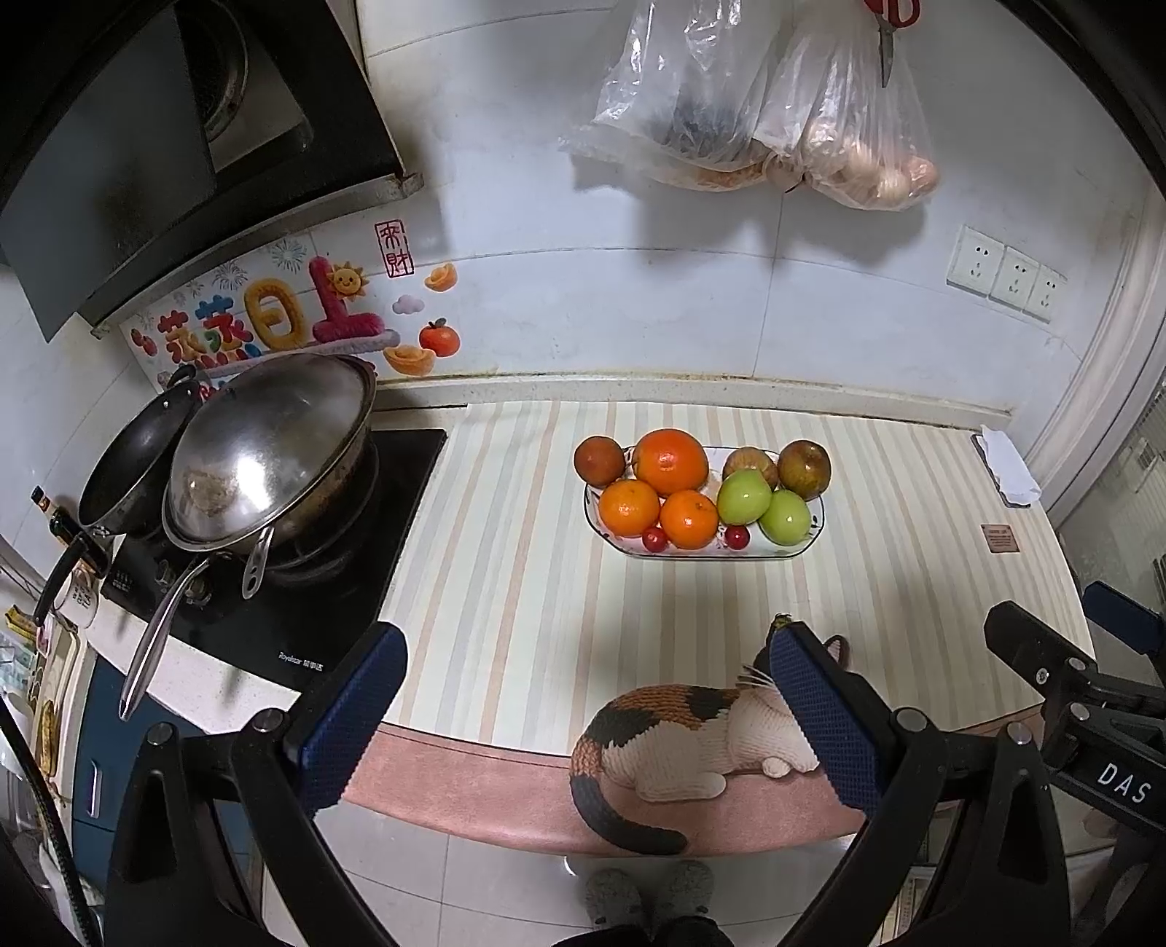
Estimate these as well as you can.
true width of the large orange near column 670, row 458:
79 millimetres.
line length the large orange near column 670, row 458 to the plate near column 758, row 547:
138 millimetres.
the large orange near column 670, row 458 observed depth:
466 millimetres.
